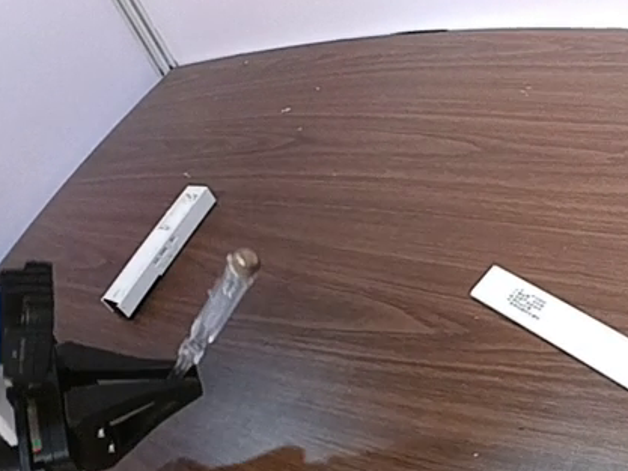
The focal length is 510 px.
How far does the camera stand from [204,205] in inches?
19.84

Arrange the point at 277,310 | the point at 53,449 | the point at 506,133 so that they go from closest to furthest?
1. the point at 53,449
2. the point at 277,310
3. the point at 506,133

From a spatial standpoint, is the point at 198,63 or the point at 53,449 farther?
the point at 198,63

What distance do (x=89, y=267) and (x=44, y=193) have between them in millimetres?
304

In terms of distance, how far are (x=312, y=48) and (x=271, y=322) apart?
46.9 cm

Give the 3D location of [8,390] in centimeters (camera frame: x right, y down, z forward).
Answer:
(-15.2, 7.3, 21.3)

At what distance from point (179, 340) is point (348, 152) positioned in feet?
0.78

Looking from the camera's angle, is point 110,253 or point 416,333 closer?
point 416,333

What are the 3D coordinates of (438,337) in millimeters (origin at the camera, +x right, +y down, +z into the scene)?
(81, 66, 318)

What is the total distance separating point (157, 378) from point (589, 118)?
0.41m

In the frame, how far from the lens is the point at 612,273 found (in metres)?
0.30

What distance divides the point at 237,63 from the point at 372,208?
460mm

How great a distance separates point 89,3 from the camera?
77.8cm

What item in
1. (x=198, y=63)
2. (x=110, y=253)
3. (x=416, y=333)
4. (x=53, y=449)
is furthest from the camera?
(x=198, y=63)

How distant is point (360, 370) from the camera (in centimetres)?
32.4

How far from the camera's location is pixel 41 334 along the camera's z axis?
0.18m

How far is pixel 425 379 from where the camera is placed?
0.989 feet

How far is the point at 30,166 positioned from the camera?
0.72 m

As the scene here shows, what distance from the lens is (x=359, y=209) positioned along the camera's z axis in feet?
1.41

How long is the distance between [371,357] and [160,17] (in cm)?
77.1

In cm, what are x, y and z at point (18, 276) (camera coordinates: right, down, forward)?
(-12.1, 1.5, 18.5)

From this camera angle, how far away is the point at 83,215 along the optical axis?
2.040ft
